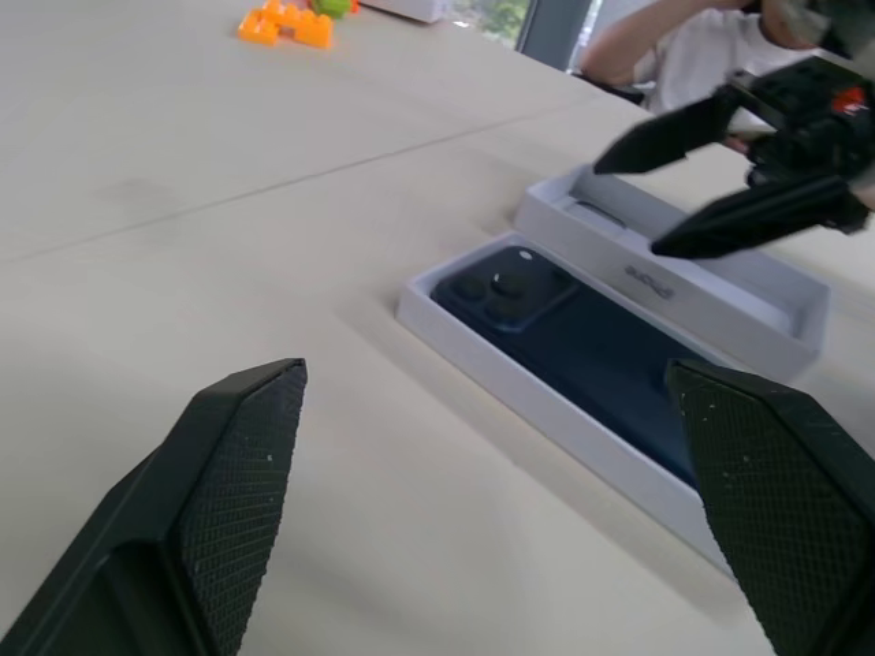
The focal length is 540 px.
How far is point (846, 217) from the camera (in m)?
0.212
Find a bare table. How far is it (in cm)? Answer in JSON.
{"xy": [166, 205], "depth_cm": 25.5}
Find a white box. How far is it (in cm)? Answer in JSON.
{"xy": [472, 349], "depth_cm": 20.9}
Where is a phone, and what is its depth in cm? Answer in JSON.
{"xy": [581, 349], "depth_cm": 21.9}
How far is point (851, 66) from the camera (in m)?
0.226
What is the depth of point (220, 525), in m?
0.065
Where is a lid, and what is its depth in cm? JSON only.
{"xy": [745, 293], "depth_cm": 31.5}
